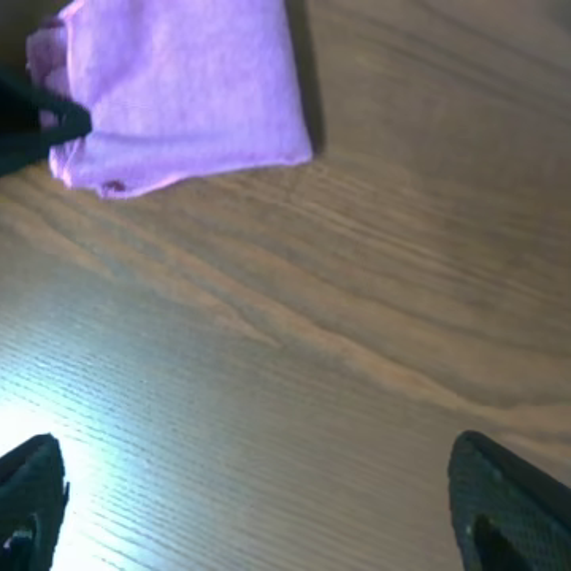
<question>From the wrist camera, does the purple cloth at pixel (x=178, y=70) show up left or right of the gripper?
A. right B. left</question>
<answer>B. left</answer>
<question>How far ahead of your fingertips is the purple cloth, counting only the way the gripper faces?
A. 190 millimeters B. 267 millimeters C. 377 millimeters D. 532 millimeters</question>
<answer>B. 267 millimeters</answer>
<question>image from the wrist: is it up or down to get on the purple cloth
A. down B. up</question>
<answer>B. up</answer>
